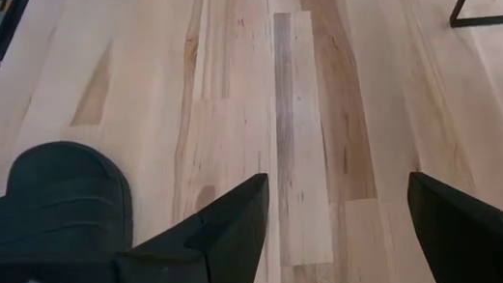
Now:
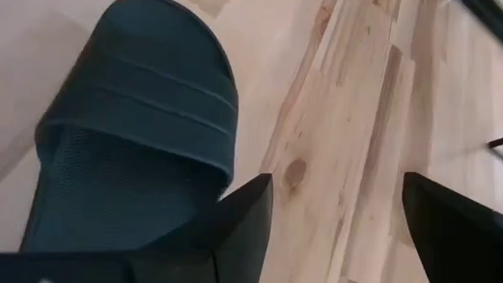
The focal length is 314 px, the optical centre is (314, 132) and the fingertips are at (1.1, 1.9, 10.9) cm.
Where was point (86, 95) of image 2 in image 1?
out of view
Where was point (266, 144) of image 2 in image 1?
[172, 191]
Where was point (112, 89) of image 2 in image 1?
out of view
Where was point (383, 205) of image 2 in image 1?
[313, 173]
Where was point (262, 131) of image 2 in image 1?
[164, 184]
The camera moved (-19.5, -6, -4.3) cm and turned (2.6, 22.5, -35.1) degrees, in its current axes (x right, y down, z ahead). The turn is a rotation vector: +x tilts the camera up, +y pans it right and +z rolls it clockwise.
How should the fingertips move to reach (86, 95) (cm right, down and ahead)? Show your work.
In image 1: out of view, so can't triangulate
Depth ≈ 14.4 cm
Right of the camera ≈ -10.6 cm
Down from the camera ≈ -1.8 cm
Offset = (right, down, depth) − fingertips = (-10.6, -1.8, 14.4) − (1.1, 1.9, 10.9) = (-11.7, -3.7, 3.5) cm
Between the fingers? no
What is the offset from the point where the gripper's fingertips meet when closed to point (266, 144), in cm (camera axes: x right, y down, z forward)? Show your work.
In image 1: (172, 191)
Lens distortion: small
Without the rotation = (172, 191) rotated by (-2.6, -22.5, 35.1) degrees = (-31, 57)
Shift in x = -31 − 266 = -297 px
Pixels from centre = -31 − 314 = -345 px
Depth = (focal length × move right − pixels from centre × move ahead) ÷ shift = (314 × (-19.5) − (-345) × (-4.3)) ÷ (-297) = (-6123 − 1483.5) ÷ (-297) = -7606.5 ÷ (-297) = 25.6 cm
Right of the camera = (x − centre x) × depth ÷ focal length = (266 − 314) × 25.6 ÷ 314 = -3.9 cm
Down from the camera = (y − centre y) × depth ÷ focal length = (144 − 132) × 25.6 ÷ 314 = 1.0 cm
Offset = (right, down, depth) − fingertips = (-3.9, 1.0, 25.6) − (1.1, 1.9, 10.9) = (-5.0, -0.9, 14.7) cm
Between the fingers? no
